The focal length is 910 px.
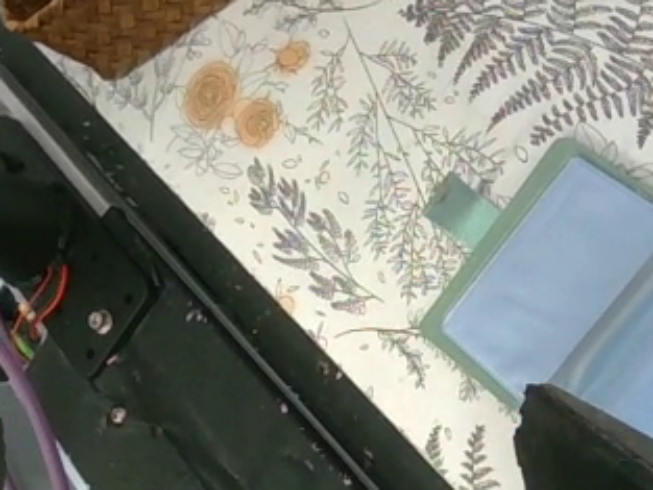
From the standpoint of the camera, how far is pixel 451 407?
39.5 centimetres

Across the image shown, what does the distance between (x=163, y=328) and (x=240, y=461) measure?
0.295 ft

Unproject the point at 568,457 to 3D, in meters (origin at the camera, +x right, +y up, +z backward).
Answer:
(0.033, -0.029, -0.125)

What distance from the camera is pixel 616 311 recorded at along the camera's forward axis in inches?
14.15

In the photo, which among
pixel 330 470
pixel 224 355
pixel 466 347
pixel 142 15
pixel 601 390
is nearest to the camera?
pixel 601 390

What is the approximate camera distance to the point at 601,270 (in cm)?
36.7

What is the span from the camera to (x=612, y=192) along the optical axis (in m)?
0.37

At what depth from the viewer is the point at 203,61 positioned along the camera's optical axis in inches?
20.42

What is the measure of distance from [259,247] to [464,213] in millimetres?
113

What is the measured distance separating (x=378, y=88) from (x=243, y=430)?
18.3cm

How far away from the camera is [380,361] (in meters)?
0.42

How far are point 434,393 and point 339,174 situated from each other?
121mm

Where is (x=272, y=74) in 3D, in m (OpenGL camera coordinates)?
(-0.030, 0.091, -0.489)

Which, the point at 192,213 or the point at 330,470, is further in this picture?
the point at 192,213

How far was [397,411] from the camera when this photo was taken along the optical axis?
0.41 meters

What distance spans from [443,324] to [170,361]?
163mm

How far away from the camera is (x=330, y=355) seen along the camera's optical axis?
0.43 m

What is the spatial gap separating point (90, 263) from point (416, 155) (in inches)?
8.17

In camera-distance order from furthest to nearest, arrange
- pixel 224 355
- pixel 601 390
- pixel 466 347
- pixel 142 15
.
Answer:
1. pixel 142 15
2. pixel 224 355
3. pixel 466 347
4. pixel 601 390

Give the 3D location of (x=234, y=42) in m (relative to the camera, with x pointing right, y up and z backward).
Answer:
(-0.052, 0.112, -0.509)

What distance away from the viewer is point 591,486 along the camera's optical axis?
117mm

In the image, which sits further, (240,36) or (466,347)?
(240,36)

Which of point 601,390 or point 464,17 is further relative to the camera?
point 464,17
